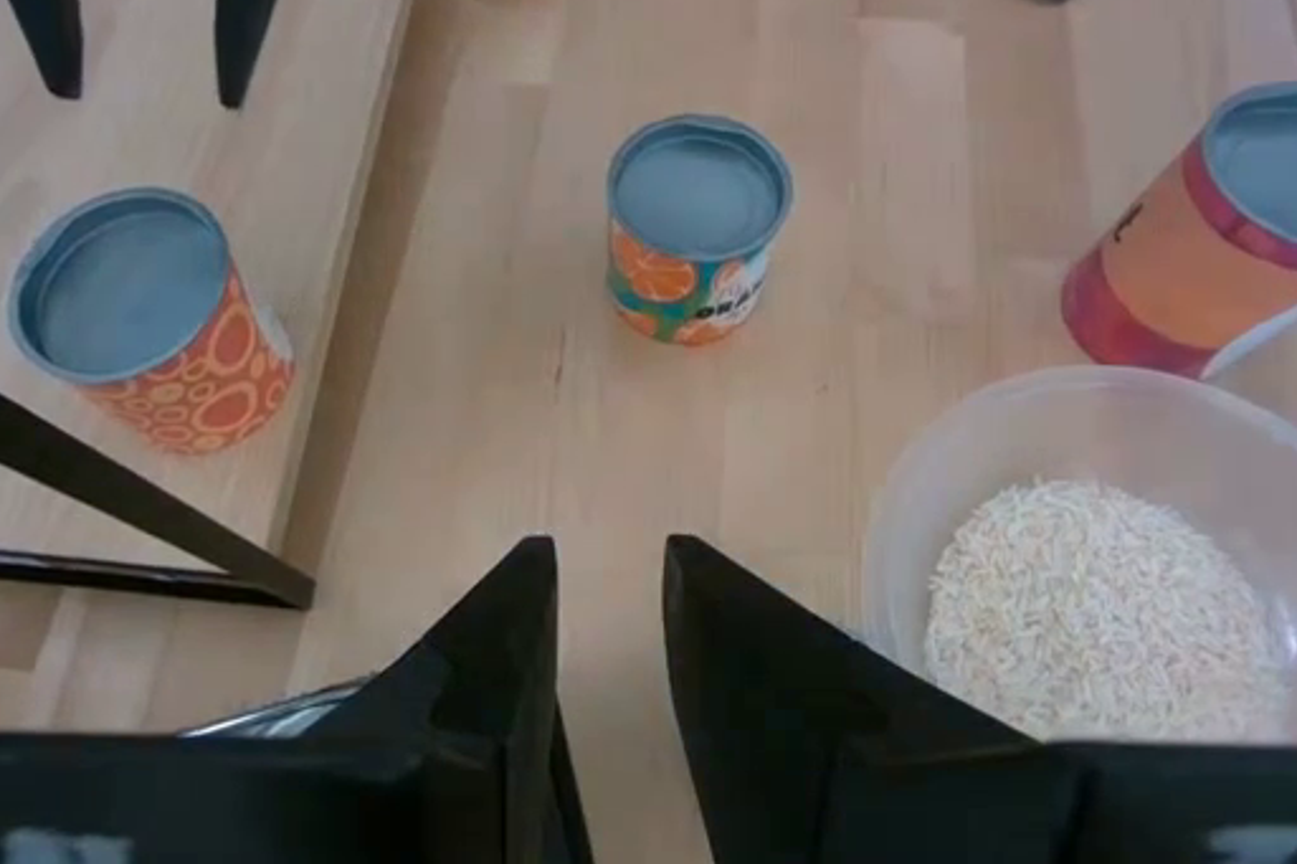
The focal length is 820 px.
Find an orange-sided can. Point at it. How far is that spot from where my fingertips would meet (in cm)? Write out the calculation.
Where the fingertips would meet: pixel (605, 567), depth ~ 11.0 cm
Orange-sided can: pixel (143, 323), depth ~ 23.0 cm
Ahead = object depth - fingertip depth = 23.0 - 11.0 = 12.0 cm
Right of the fingertips ~ -11.9 cm
Down from the fingertips ~ -4.8 cm
Total distance = sqrt(ahead**2 + right**2 + down**2) = sqrt(12.0**2 + (-11.9)**2 + (-4.8)**2) = 17.6 cm
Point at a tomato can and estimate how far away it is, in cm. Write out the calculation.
Position in the image: (700, 183)
Edge pixels: (700, 117), (700, 343)
Size in the image = 343 - 117 = 226 px
Actual size ~ 8.3 cm
Distance = focal length * actual size / size in the image = 820 * 8.3 / 226 = 30.1 cm
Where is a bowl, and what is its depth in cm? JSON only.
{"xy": [1138, 429], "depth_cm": 26.5}
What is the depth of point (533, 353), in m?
0.328
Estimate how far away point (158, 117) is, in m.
0.334
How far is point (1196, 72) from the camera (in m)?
0.366
